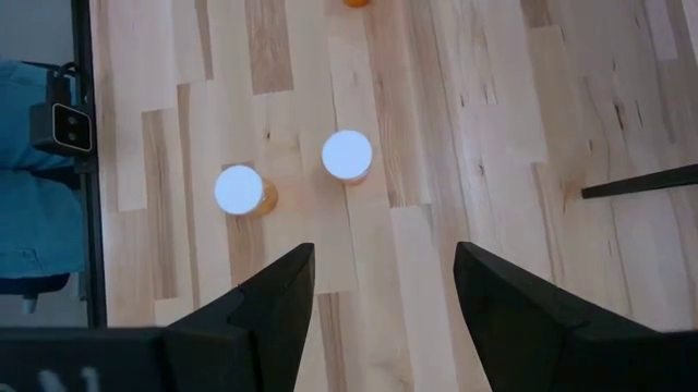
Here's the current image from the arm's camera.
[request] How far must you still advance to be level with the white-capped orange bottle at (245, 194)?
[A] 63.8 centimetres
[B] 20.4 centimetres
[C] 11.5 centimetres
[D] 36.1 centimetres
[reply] [B]
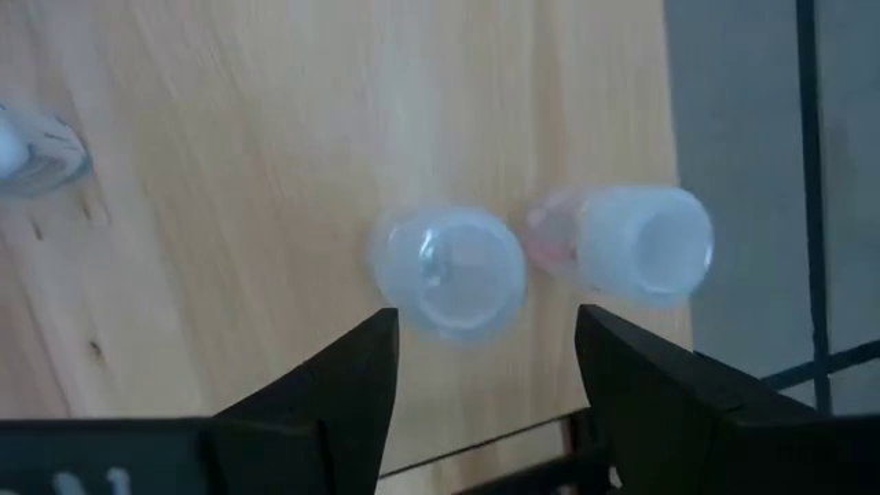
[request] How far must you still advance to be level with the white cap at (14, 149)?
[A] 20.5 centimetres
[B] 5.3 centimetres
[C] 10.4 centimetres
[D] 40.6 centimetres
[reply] [C]
